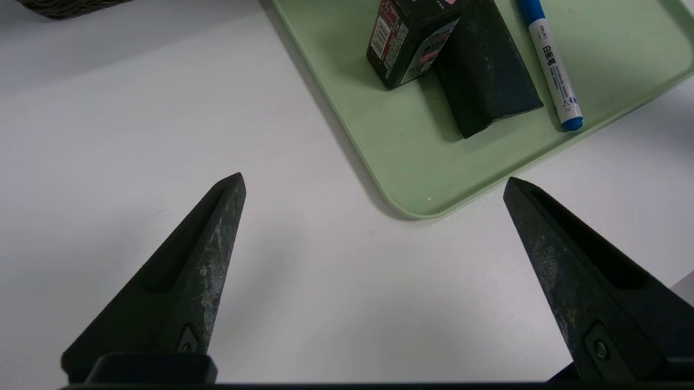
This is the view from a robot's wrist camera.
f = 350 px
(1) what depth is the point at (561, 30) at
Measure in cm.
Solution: approx. 33.7 cm
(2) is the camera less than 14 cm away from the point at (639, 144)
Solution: no
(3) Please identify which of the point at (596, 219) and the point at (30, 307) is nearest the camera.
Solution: the point at (30, 307)
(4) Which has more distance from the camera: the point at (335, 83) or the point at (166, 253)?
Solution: the point at (335, 83)
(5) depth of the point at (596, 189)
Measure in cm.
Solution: approx. 30.0 cm
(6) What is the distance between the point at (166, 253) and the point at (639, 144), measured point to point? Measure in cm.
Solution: approx. 39.7 cm
